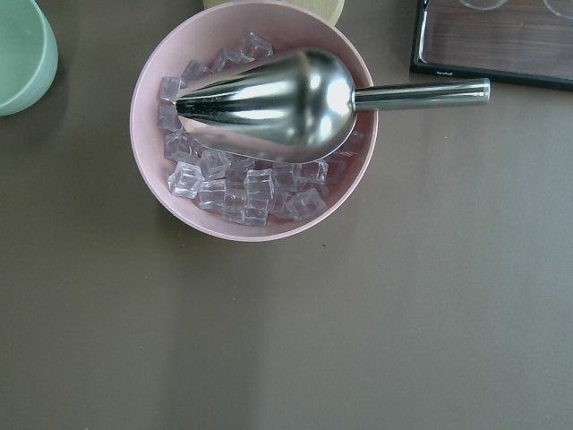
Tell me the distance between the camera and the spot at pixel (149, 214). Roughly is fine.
422 mm
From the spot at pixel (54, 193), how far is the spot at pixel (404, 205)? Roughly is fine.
358 mm
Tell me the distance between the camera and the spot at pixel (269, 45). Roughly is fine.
371 mm
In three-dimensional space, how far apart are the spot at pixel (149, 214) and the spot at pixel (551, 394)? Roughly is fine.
423 mm
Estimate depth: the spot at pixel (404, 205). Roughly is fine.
409 mm
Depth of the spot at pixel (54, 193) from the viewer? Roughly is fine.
429 mm
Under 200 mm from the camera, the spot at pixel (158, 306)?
no
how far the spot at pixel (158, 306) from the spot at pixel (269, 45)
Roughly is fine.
271 mm
